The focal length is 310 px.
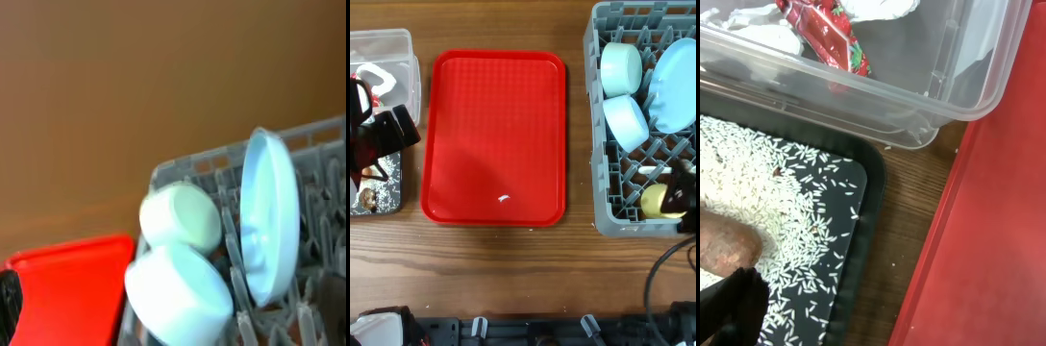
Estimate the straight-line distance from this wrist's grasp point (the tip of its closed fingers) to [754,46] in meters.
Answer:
0.118

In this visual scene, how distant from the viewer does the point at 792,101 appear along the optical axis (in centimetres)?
23.4

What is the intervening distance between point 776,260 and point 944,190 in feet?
0.438

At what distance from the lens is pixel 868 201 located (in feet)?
0.769

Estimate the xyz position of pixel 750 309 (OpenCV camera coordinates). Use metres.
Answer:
(-0.034, 0.038, 0.092)

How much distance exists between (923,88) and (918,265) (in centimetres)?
14.0

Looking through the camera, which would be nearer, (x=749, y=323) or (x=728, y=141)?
(x=749, y=323)

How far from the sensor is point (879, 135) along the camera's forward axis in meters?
0.243

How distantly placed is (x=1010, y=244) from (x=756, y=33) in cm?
24.5

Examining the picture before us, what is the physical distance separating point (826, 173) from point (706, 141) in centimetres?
8.4

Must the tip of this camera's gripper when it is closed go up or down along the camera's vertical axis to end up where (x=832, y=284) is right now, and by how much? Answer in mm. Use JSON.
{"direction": "down", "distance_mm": 47}

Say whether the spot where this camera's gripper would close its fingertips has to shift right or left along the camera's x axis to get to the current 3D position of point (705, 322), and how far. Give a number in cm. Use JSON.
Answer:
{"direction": "left", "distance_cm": 4.9}

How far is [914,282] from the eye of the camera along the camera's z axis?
22.8 centimetres

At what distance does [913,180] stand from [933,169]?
19mm

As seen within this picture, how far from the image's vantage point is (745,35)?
0.705 ft

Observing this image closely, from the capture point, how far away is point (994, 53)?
0.496 ft

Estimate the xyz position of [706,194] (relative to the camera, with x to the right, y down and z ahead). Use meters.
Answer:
(-0.113, 0.015, 0.230)

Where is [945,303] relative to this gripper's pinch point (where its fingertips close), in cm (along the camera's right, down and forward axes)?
(4.5, 6.9, 14.5)

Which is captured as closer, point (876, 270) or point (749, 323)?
point (749, 323)

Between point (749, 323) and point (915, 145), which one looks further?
point (915, 145)

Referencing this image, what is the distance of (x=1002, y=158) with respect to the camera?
0.252 m

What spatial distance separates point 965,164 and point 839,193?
10.3 cm

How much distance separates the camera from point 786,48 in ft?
0.713

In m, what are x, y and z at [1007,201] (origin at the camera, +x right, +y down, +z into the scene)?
(0.113, 0.024, 0.250)

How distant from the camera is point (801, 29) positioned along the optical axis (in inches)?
8.66
